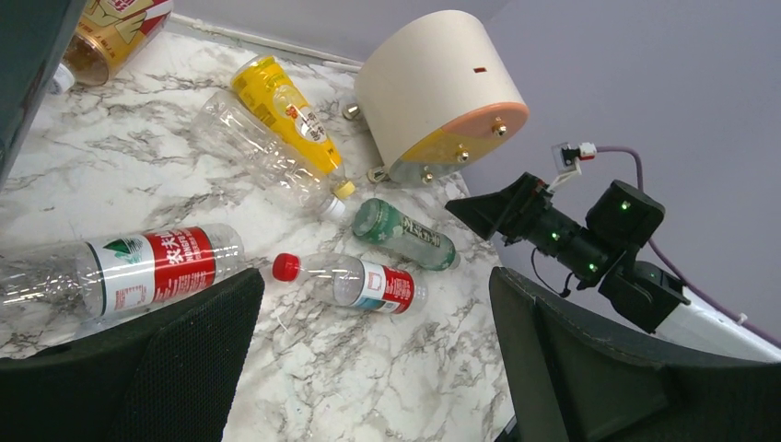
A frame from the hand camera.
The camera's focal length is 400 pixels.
the depth move for the green bottle located at 383,227 to reach the white cap located at 64,83, relative to the camera, is closer
Best lateral move for the gripper to line up with the white cap located at 64,83: left.
Horizontal move in the image needed to bring the green bottle located at 383,227 to the white cap located at 64,83: left.
Toward the white cap located at 64,83, the green bottle located at 383,227 must move in the image in this vertical direction: up.
